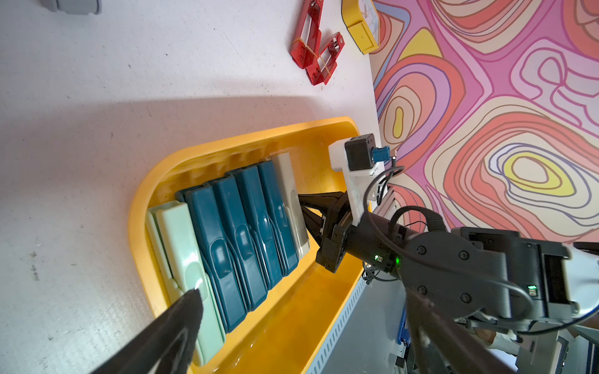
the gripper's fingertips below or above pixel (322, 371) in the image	Above
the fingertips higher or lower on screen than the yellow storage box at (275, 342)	Higher
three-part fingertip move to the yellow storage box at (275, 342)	Left 3.0 centimeters, then down 18.7 centimeters, then forward 8.3 centimeters
